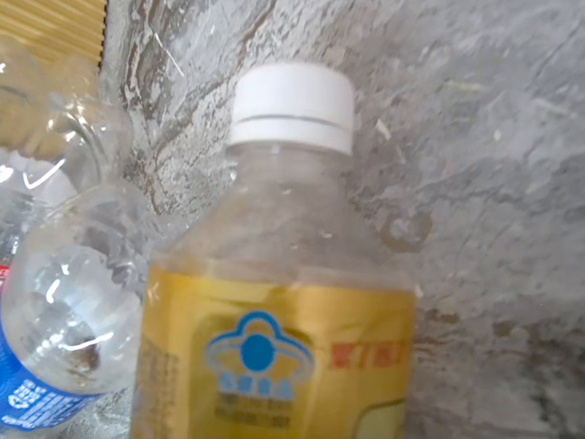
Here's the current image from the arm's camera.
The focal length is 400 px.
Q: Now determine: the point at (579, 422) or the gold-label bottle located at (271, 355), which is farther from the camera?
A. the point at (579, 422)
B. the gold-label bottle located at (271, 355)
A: A. the point at (579, 422)
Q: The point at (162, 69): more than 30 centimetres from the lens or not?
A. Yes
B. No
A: B. No
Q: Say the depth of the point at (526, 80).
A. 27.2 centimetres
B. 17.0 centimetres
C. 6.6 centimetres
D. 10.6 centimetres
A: D. 10.6 centimetres
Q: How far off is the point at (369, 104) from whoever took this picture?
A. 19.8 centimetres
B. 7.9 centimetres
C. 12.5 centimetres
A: C. 12.5 centimetres
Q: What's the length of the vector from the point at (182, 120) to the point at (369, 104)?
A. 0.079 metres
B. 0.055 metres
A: A. 0.079 metres
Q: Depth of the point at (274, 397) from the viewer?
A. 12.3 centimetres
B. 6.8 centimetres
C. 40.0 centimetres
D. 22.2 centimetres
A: B. 6.8 centimetres
